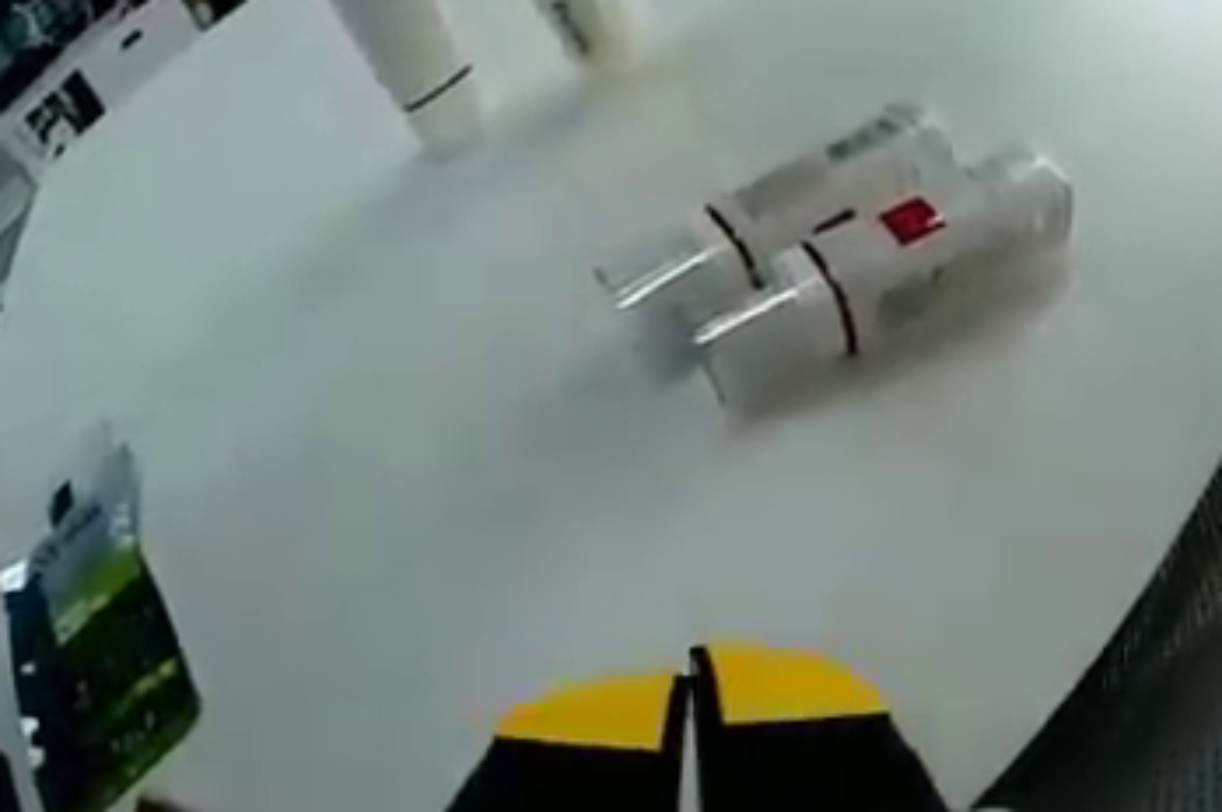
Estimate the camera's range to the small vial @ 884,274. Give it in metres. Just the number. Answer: 0.191
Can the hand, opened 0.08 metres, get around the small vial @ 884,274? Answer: yes
